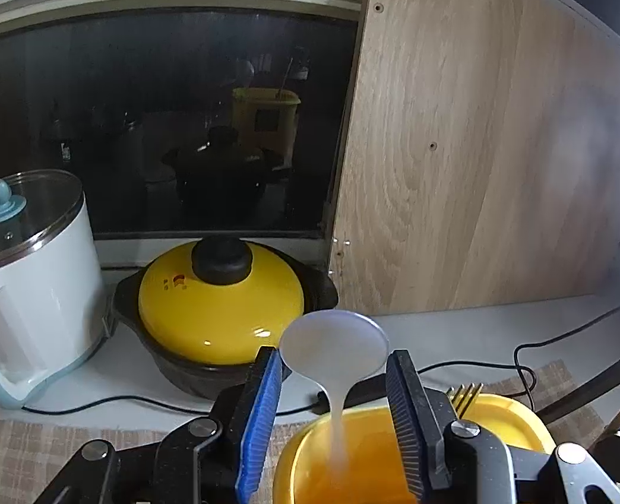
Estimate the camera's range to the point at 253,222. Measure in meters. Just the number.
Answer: 0.471
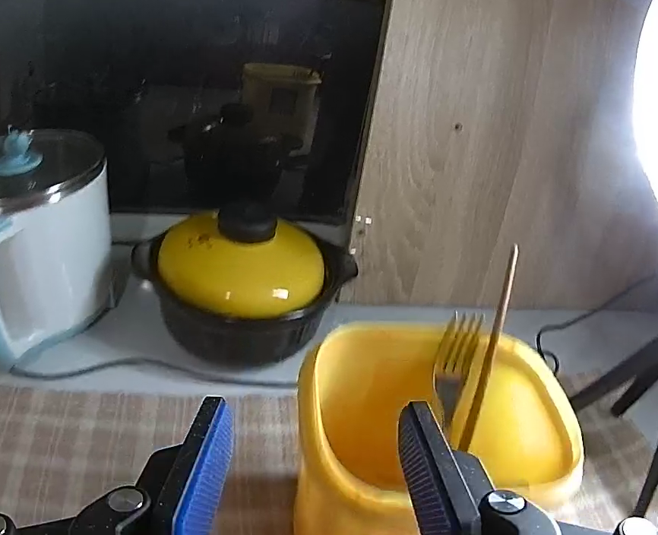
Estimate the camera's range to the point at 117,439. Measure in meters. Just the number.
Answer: 0.305
